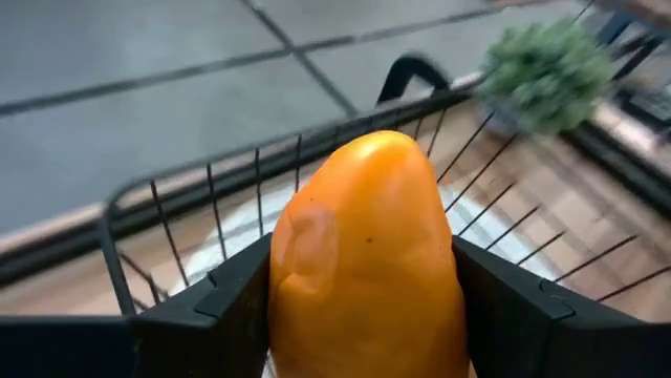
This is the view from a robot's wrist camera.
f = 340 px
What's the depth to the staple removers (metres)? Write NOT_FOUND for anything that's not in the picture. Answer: NOT_FOUND
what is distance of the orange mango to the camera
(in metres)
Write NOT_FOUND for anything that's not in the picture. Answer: 0.076
